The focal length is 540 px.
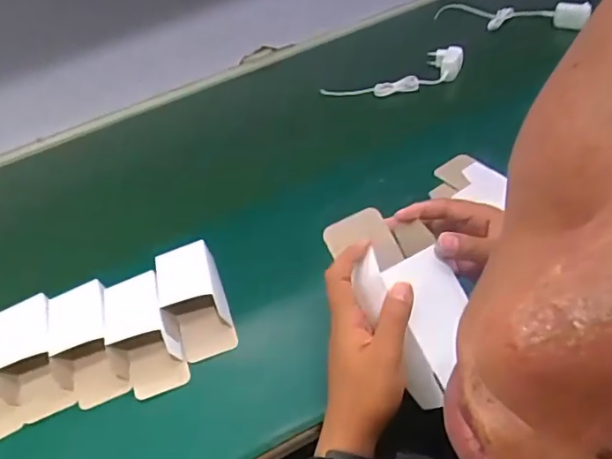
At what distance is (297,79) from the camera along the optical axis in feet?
3.965

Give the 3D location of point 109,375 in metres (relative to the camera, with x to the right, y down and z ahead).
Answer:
(-0.226, 0.168, 0.627)

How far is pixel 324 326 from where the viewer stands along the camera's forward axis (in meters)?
0.654

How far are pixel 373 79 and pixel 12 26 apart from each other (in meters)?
0.724

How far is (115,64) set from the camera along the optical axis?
115.5cm

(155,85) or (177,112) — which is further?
(155,85)

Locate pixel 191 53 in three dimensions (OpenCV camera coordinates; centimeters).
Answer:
(-25.9, -39.9, 123.3)

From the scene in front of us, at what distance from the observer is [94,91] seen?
121.6cm

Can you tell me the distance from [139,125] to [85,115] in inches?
8.92

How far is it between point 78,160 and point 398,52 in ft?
2.451

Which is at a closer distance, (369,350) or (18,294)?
(369,350)

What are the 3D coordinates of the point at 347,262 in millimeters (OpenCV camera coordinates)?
(34, 28, 457)

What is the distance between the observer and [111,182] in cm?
128.2

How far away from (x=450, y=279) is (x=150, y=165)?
0.950m

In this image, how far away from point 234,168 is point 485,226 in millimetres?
860

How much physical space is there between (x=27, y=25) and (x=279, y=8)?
0.516m

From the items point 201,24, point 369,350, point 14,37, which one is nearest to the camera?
point 369,350

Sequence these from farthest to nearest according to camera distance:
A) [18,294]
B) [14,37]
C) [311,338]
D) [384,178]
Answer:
[18,294]
[14,37]
[384,178]
[311,338]

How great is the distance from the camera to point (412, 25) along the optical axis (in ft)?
3.954

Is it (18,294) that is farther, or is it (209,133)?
(18,294)

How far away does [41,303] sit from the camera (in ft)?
2.208

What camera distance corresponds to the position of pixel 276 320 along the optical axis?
2.113ft

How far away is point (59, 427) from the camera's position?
0.606 m
